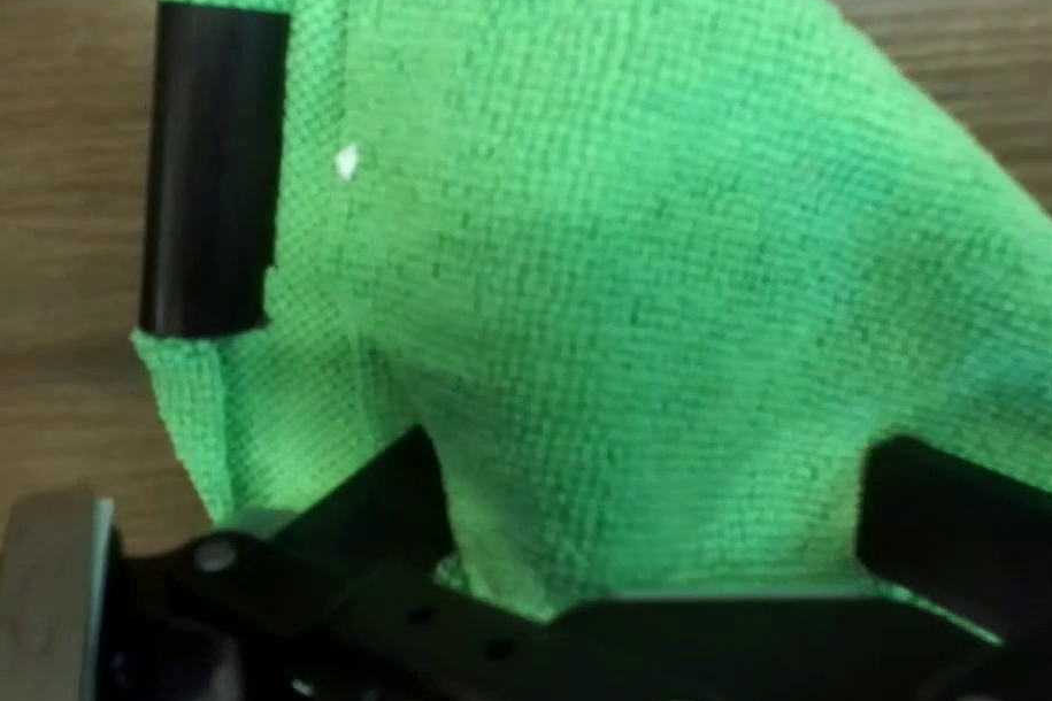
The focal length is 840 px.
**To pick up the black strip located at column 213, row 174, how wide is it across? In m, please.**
Maybe 0.02 m.

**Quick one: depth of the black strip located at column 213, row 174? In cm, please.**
Roughly 13 cm.

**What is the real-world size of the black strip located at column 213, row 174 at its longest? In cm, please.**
Best guess, 5 cm.

